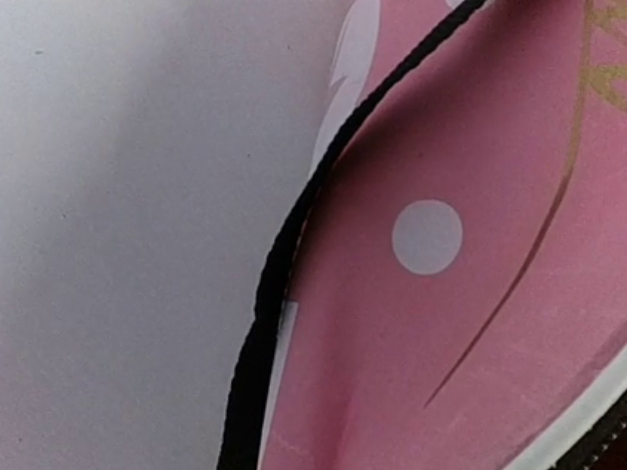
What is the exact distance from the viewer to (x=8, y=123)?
16.3 centimetres

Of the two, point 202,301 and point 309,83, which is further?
point 309,83

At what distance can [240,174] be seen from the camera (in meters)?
0.20

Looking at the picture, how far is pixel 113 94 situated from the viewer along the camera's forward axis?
0.599 ft

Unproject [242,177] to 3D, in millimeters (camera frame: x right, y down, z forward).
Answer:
(-29, -24, 205)

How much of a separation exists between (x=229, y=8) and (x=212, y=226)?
0.321 ft

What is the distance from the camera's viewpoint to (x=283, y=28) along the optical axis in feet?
0.72

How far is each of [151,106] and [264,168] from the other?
0.176 ft

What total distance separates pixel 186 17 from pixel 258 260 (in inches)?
4.28

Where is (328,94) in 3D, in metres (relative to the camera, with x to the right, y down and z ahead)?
(0.006, -0.062, 0.217)

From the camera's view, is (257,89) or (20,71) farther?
(257,89)

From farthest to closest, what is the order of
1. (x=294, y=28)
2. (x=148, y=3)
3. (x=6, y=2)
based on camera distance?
(x=294, y=28) → (x=148, y=3) → (x=6, y=2)

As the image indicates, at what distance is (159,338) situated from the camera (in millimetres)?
183

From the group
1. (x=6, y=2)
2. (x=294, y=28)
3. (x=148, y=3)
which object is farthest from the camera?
(x=294, y=28)

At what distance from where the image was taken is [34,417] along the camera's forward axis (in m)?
0.16

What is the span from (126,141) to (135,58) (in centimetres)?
3.5

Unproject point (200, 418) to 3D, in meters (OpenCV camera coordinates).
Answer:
(-0.045, 0.072, 0.187)

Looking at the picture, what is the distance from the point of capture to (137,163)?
0.18 m

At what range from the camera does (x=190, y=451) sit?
7.21 inches

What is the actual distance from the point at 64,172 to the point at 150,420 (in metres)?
0.10

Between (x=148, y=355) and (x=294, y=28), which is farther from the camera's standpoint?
(x=294, y=28)

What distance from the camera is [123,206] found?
182 mm

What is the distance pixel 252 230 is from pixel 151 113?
63 millimetres
